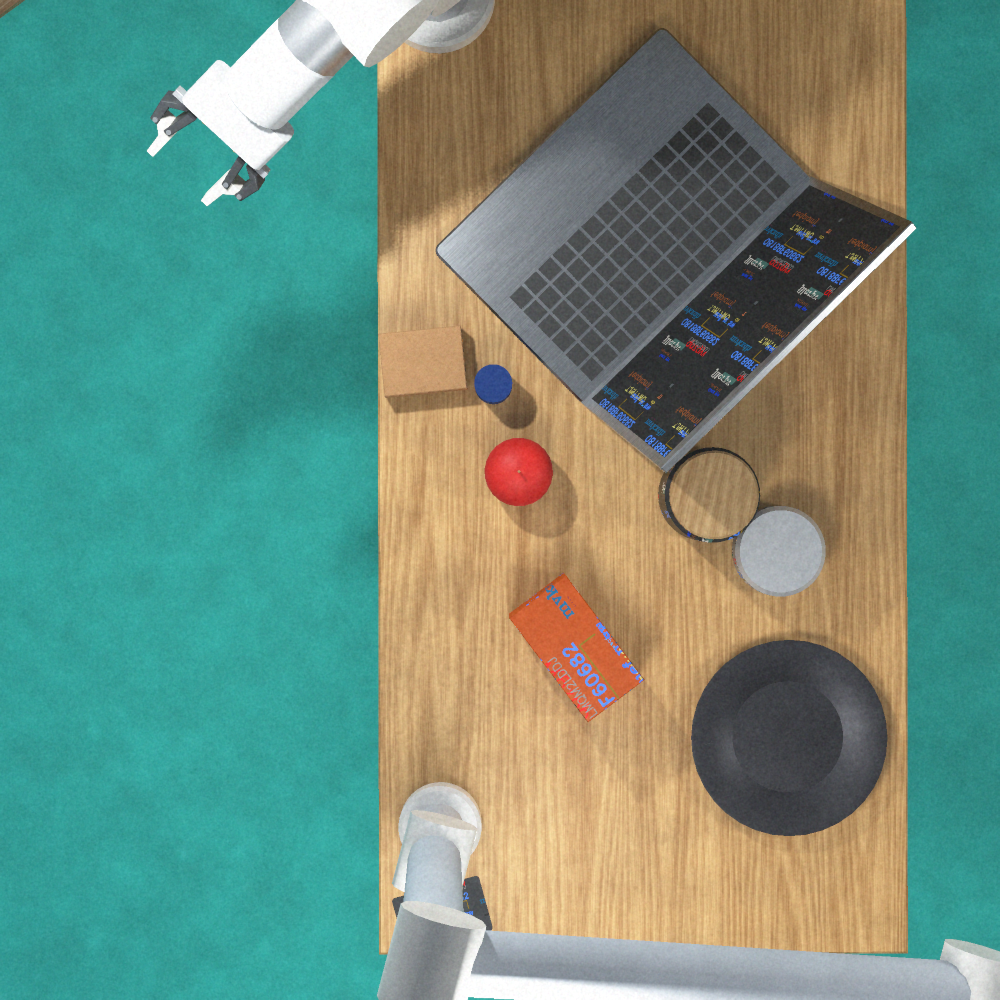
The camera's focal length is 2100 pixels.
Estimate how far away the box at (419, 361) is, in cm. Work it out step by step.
Physical size: about 7.8 cm
Edge pixels: (381, 366), (463, 357)
Size in pixels = sqrt((463 - 381)^2 + (366 - 357)^2) = 82 px
Distance = focal length * physical size / size in pixels = 2100 * 7.8 / 82 = 199.8 cm
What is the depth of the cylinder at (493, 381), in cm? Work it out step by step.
Physical size: about 3.6 cm
Edge pixels: (493, 364), (493, 403)
Size in pixels = 403 - 364 = 39 px
Distance = focal length * physical size / size in pixels = 2100 * 3.6 / 39 = 193.8 cm
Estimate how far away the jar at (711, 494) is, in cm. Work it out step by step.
Physical size: about 8.9 cm
Edge pixels: (673, 527), (748, 464)
Size in pixels = sqrt((748 - 673)^2 + (527 - 464)^2) = 98 px
Distance = focal length * physical size / size in pixels = 2100 * 8.9 / 98 = 190.7 cm
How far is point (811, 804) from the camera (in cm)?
198.6
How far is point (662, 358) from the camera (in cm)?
194.0
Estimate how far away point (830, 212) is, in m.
1.918
